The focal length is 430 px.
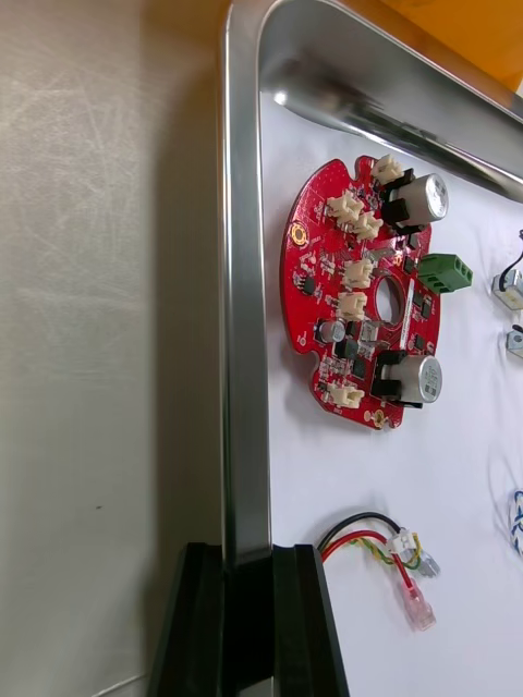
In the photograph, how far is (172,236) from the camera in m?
0.123

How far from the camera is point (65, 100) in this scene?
11.0 centimetres

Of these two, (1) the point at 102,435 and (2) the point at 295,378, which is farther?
(2) the point at 295,378

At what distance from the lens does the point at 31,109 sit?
105 mm

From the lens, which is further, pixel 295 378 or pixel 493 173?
pixel 493 173

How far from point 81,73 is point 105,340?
0.071 m

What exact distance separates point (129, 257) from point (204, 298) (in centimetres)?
2.4

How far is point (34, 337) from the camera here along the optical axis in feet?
0.331

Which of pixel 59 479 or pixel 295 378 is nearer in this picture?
pixel 59 479

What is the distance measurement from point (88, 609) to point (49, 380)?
0.183ft

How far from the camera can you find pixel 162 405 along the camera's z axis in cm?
11.7

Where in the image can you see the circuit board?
(364,295)

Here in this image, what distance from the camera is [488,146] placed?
0.656 feet

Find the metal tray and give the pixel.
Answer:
(246,327)

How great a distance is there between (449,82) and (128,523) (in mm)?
185

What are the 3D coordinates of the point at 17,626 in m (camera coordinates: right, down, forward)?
(-0.052, 0.062, 0.094)

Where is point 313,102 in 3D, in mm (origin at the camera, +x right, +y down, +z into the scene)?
(22, -90, 157)

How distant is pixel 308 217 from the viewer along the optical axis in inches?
5.51

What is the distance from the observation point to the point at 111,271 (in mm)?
112
